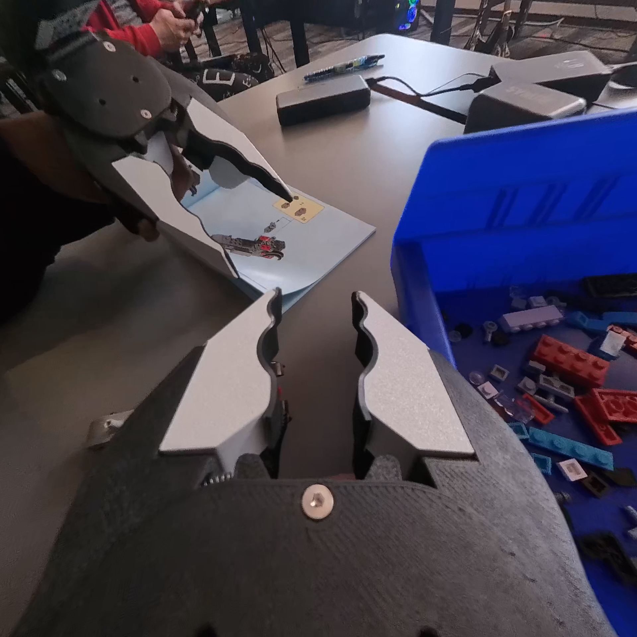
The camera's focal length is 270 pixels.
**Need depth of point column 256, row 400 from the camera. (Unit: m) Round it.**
I'd say 0.07 m.

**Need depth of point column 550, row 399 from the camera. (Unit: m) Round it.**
I'd say 0.15 m.

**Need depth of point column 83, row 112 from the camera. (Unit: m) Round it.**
I'd say 0.16 m.

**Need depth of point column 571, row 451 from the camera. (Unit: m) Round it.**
I'd say 0.13 m.

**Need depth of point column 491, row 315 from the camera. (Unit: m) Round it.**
I'd say 0.18 m.

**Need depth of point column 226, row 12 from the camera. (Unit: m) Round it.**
I'd say 4.59 m.

